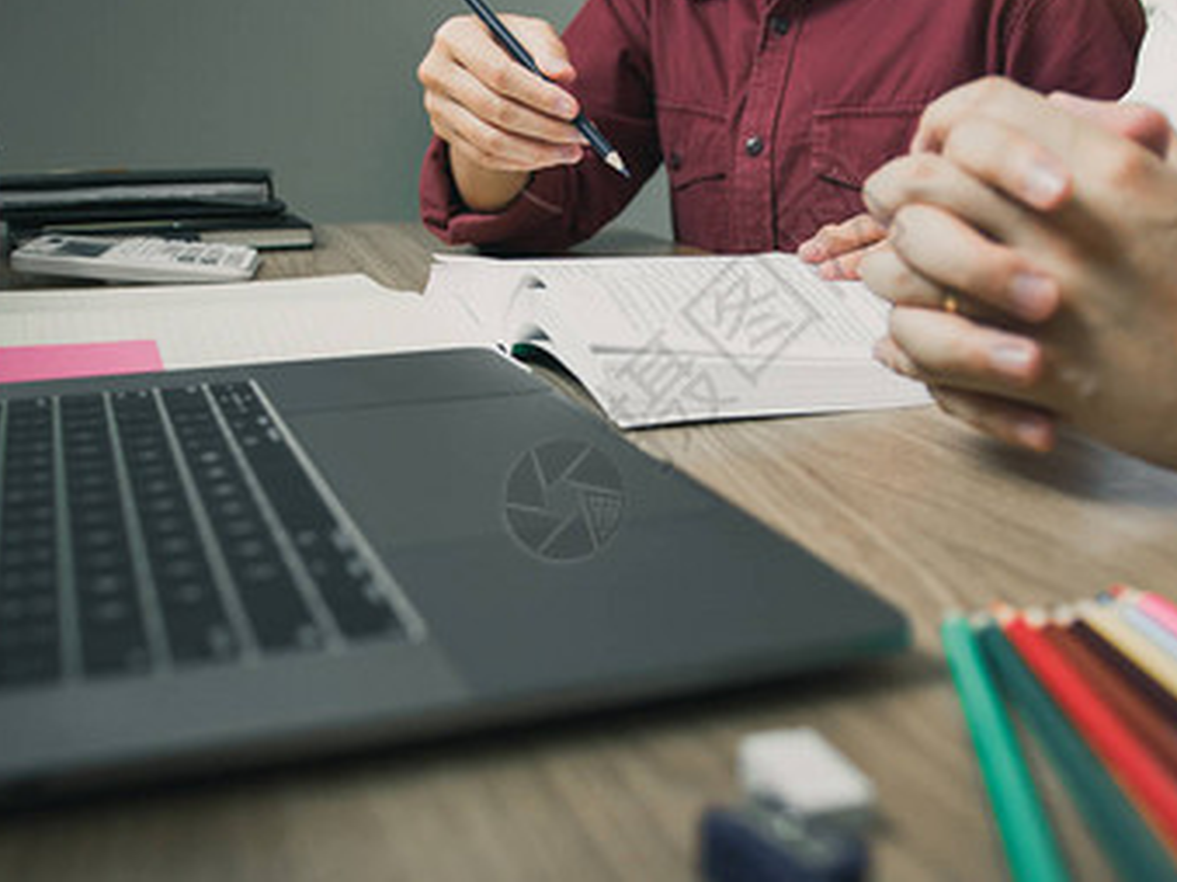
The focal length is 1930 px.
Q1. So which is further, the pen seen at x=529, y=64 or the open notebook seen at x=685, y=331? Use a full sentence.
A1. Comparing how far the pen seen at x=529, y=64 and the open notebook seen at x=685, y=331 are from the camera, the farther is the pen.

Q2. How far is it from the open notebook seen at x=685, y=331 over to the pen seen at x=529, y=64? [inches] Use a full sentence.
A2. The actual distance between the open notebook seen at x=685, y=331 and the pen seen at x=529, y=64 is close to 11.8 inches.

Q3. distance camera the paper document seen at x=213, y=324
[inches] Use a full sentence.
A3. The paper document seen at x=213, y=324 has a depth from the camera of 37.7 inches.

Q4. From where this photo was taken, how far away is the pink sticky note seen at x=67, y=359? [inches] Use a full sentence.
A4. The pink sticky note seen at x=67, y=359 sits 34.5 inches from the camera.

